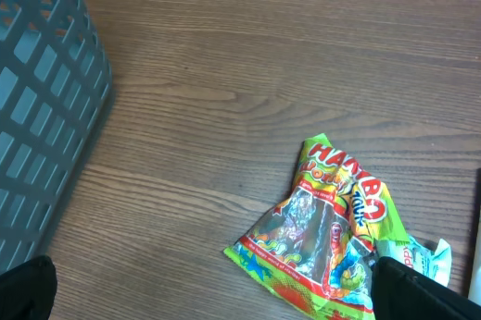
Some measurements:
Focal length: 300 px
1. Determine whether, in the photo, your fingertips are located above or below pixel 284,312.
Above.
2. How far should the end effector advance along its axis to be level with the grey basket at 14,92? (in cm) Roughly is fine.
Approximately 13 centimetres.
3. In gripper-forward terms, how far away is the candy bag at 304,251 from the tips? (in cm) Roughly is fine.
Approximately 14 centimetres.
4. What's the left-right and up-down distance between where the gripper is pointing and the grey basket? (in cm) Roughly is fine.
13 centimetres to the left; 3 centimetres up.
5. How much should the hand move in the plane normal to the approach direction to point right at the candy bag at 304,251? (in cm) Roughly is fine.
8 centimetres to the right; 11 centimetres down.
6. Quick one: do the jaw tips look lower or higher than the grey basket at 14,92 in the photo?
Lower.
